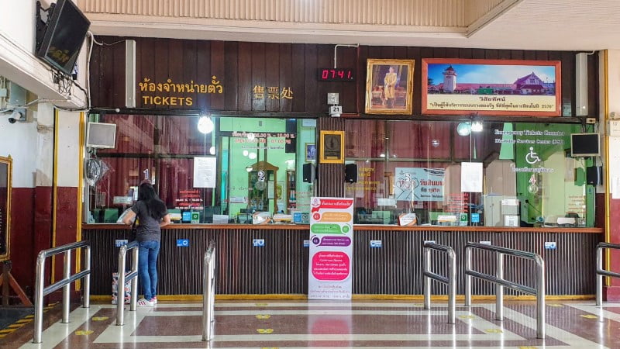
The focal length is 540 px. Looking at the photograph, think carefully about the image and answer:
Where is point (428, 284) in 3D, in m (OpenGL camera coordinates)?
(1.47, -1.37, -6.68)

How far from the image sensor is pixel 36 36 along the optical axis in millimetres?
5281

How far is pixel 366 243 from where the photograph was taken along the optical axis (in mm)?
7500

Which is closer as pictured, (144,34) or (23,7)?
(23,7)

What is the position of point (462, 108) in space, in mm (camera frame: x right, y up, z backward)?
(2166, 932, -7617)

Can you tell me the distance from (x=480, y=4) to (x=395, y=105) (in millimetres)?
1716

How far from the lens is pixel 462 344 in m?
5.17

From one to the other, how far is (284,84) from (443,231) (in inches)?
120

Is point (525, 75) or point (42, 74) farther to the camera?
point (525, 75)

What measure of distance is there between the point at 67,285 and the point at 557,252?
20.9ft

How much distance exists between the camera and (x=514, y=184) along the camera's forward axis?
779 centimetres

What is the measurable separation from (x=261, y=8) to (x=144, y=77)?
1862mm

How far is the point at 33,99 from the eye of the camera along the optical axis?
7.37m

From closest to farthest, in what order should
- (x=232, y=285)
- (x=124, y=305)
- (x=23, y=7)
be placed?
(x=23, y=7) → (x=124, y=305) → (x=232, y=285)

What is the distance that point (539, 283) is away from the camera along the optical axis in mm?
5230

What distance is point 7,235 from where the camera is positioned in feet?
23.0

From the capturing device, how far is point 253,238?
7.38 meters

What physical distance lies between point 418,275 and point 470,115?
2.39 m

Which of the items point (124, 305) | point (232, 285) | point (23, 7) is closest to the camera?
point (23, 7)

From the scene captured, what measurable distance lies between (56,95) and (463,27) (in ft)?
16.8

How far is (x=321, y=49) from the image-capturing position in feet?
24.6

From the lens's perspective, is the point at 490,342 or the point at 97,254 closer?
the point at 490,342

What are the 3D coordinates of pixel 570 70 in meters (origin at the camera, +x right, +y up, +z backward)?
(3.75, 1.50, -7.70)
